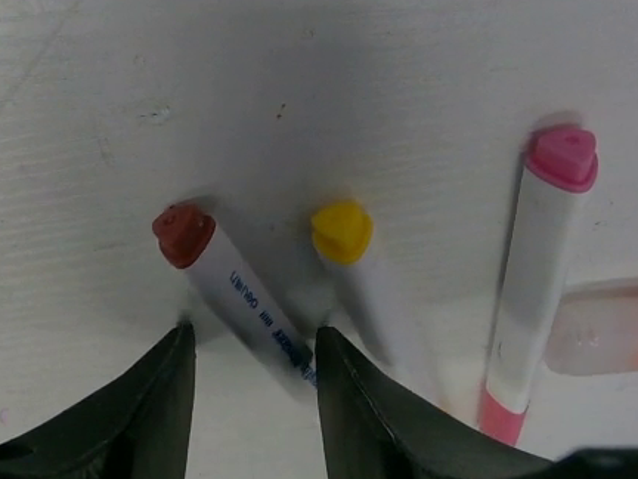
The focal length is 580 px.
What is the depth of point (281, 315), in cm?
13.8
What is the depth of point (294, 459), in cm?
20.3
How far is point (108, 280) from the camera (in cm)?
13.5
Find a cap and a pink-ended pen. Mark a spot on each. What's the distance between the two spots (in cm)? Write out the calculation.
Cap: at (182, 228), depth ~ 11.4 cm
Pink-ended pen: at (560, 170), depth ~ 10.7 cm
Difference in the image plane ~ 7.2 cm
Depth difference = 11.4 - 10.7 = 0.7 cm
Distance = sqrt(difference in the image plane**2 + depth difference**2) = sqrt(7.2**2 + 0.7**2) = 7.2 cm
